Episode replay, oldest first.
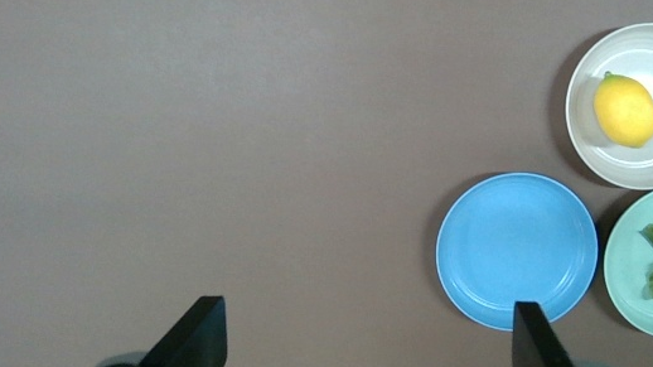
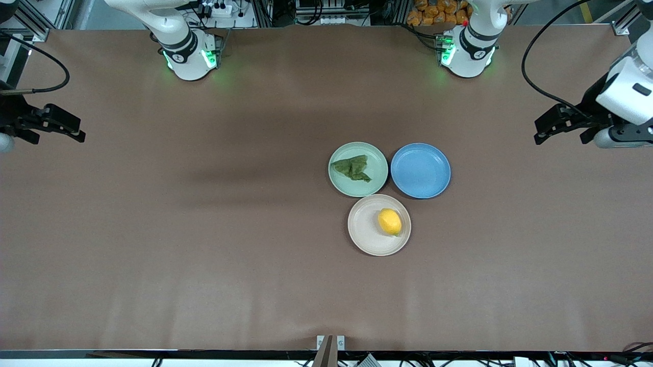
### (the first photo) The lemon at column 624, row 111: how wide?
8.1 cm

